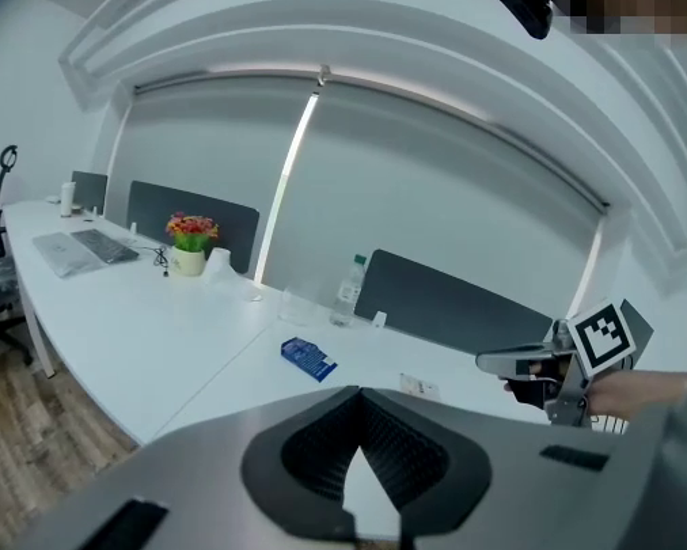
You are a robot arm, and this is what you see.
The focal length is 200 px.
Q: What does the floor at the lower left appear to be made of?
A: Wood or wood-look planks
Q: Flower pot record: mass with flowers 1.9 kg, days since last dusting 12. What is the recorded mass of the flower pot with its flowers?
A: The flower pot with its flowers has a recorded mass of 1.9 kg.
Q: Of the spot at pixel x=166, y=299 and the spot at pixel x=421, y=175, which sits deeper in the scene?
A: spot at pixel x=421, y=175
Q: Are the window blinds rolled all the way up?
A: No, they are down.
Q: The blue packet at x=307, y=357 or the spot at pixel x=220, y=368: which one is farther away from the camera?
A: blue packet at x=307, y=357
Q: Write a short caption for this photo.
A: A gripper reaches over a white office desk with a pot of colourful flowers and a clear bottle in front of closed blinds.
